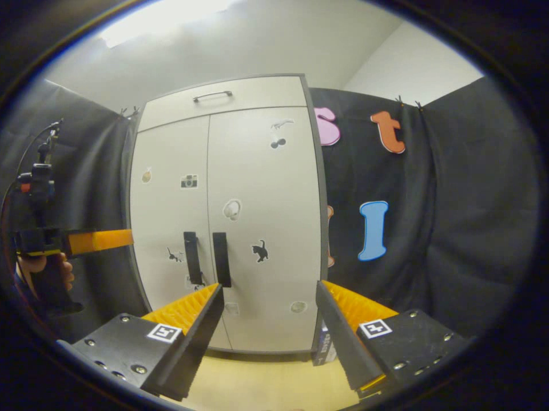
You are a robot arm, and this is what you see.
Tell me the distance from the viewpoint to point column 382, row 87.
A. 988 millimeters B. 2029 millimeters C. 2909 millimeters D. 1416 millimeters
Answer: D
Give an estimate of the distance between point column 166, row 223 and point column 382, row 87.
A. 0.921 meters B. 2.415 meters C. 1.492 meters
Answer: B
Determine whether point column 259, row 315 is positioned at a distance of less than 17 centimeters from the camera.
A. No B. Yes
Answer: A
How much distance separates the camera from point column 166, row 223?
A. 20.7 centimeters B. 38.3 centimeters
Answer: B
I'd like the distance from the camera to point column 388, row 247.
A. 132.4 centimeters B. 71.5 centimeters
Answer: B
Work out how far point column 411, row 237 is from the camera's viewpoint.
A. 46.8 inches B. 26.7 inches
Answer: B
